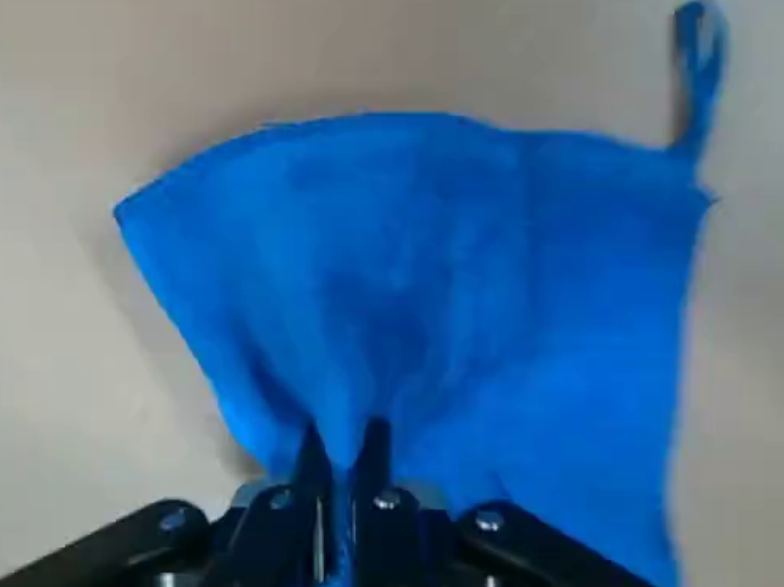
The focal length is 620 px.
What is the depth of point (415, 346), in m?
0.15
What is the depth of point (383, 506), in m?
0.11
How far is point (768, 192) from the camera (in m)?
0.18
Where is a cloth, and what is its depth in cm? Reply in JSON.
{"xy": [468, 281], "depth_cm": 15.8}
